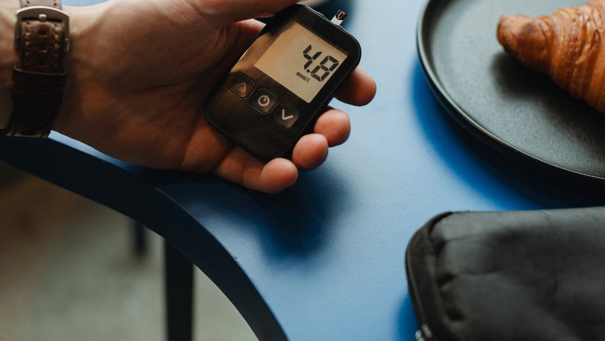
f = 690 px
- Which sits closer to the camera, the blood glucose meter or the surface at (514,288), in this frame?
- The surface at (514,288) is in front.
- Find the distance between the wristwatch and the camera. I need it in mm.
- Roughly 311 millimetres from the viewpoint.
- I want the depth gap: how far behind the surface at (6,62) is the surface at (360,22), in mm?
- 82 millimetres farther.
- For the log: distance between the wristwatch at pixel (38,65) and the blood glucose meter at pixel (284,81), in mm?
- Somewhere around 111 millimetres.
- Along the viewing direction, how far away is the surface at (317,84), in mm?
- The camera is 318 millimetres from the surface at (317,84).
- Find the real distance, not the image one, between the surface at (360,22) and the surface at (514,288). I need it in mm.
- Estimated: 189 millimetres.
